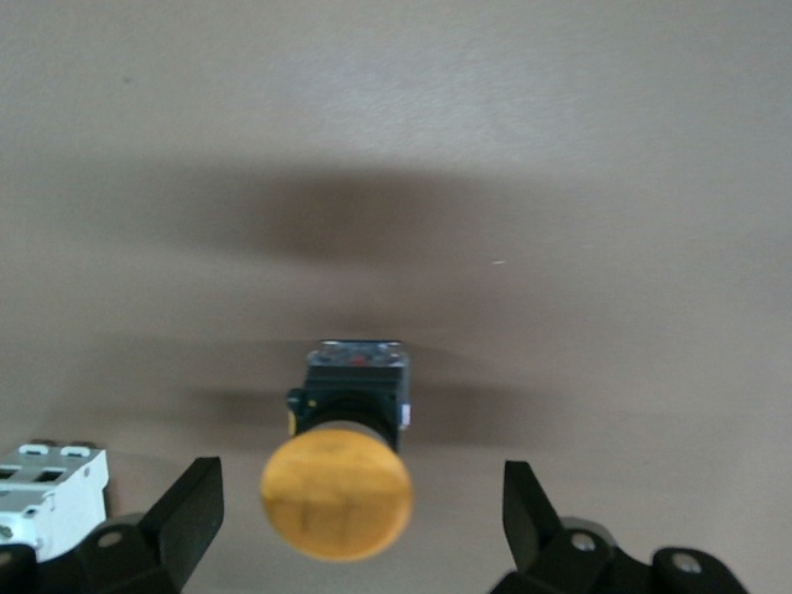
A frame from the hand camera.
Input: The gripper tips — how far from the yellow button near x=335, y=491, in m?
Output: 0.048 meters
